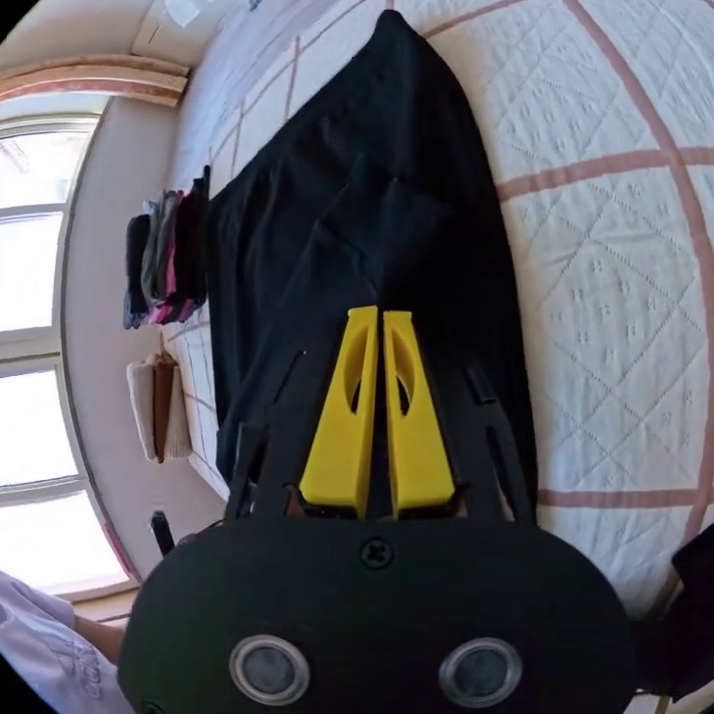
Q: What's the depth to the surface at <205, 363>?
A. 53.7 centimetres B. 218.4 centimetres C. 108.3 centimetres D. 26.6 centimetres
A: A
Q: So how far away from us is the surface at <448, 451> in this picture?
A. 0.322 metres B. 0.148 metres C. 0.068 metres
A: C
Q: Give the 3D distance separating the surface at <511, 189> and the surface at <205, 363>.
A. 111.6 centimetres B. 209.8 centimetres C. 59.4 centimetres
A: C
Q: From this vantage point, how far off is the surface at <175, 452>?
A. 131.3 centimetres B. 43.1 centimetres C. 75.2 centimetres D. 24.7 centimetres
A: C
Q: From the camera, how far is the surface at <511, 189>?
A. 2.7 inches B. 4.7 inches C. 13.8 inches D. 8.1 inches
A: B
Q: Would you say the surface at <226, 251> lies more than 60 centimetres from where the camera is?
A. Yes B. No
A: B
